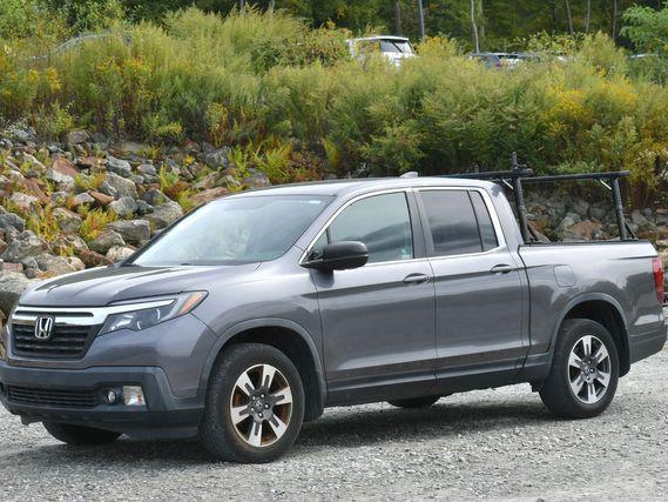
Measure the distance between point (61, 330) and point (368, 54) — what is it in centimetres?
1811

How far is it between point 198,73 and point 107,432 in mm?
13896

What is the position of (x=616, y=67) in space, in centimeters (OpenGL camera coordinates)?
(507, 328, -2521)

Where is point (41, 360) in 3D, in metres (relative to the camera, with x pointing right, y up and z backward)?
(-1.71, -0.64, -8.22)

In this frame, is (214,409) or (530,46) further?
(530,46)

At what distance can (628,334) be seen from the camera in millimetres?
10602

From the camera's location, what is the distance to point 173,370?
25.9 ft

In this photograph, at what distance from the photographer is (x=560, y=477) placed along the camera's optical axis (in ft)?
25.5

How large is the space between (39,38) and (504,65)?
315 inches

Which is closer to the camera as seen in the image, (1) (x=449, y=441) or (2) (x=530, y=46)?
(1) (x=449, y=441)

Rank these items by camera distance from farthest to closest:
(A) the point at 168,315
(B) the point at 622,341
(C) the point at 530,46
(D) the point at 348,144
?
1. (C) the point at 530,46
2. (D) the point at 348,144
3. (B) the point at 622,341
4. (A) the point at 168,315

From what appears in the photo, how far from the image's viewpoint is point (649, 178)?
22206 mm

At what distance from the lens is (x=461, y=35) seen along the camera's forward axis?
6421 centimetres

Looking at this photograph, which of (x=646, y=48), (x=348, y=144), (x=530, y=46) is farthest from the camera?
(x=646, y=48)

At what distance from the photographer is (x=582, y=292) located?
10.2 m

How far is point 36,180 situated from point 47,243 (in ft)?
6.17

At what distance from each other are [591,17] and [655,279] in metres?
60.7

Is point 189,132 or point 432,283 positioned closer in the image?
point 432,283

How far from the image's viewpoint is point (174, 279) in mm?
8161

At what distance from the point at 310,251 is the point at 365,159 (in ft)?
45.2

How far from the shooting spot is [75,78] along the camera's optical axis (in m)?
21.8

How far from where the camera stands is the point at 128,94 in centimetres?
2186

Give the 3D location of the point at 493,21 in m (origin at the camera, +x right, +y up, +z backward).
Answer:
(7.86, 11.27, -69.28)
